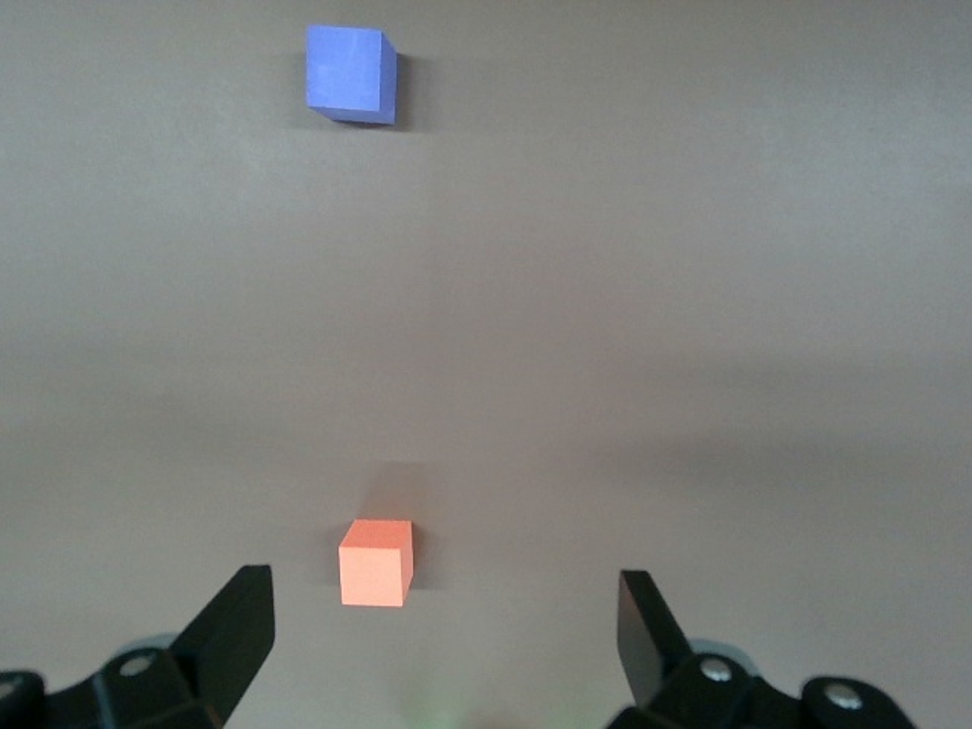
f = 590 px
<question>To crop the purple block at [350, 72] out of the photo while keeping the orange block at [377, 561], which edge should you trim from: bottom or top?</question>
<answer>top</answer>
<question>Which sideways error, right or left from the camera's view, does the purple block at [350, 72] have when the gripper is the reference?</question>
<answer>left</answer>
